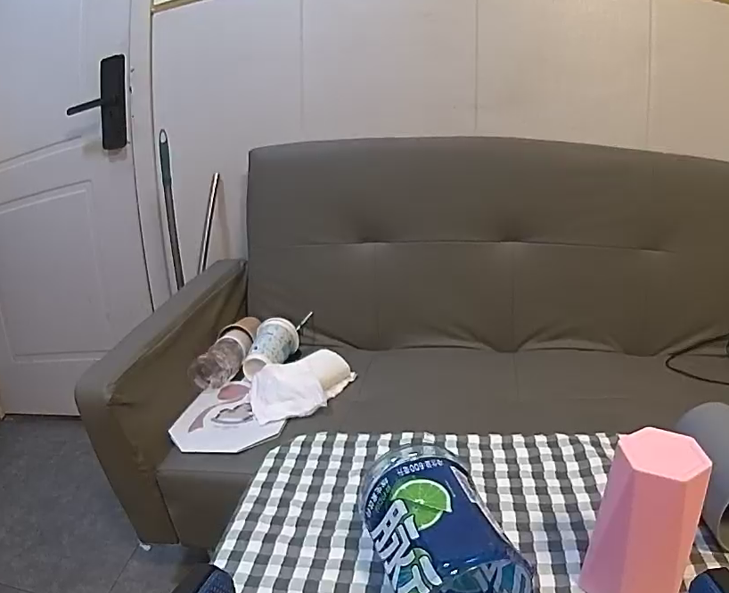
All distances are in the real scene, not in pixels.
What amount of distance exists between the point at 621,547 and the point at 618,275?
0.94 meters

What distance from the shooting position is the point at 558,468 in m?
0.38

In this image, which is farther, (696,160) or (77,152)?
(77,152)

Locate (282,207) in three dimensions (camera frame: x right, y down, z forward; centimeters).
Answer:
(-18.2, -19.9, 119.8)

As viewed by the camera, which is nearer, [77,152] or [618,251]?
[618,251]

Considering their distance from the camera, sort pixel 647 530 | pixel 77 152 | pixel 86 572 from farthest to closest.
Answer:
pixel 77 152 > pixel 86 572 > pixel 647 530

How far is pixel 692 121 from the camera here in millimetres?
1066

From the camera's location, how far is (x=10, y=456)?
1441 millimetres

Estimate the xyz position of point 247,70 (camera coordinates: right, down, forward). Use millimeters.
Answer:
(-293, -549, 1224)

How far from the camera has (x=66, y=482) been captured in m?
1.29

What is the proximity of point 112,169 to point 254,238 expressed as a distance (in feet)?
1.67

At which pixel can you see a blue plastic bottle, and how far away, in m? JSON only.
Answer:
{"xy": [446, 545], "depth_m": 0.236}

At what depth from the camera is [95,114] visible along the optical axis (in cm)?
131.9

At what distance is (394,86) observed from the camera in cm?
117.9

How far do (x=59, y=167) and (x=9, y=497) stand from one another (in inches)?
35.92

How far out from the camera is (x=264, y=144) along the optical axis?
1267 millimetres

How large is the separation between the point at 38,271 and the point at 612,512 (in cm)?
169.6

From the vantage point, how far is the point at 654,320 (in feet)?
3.47
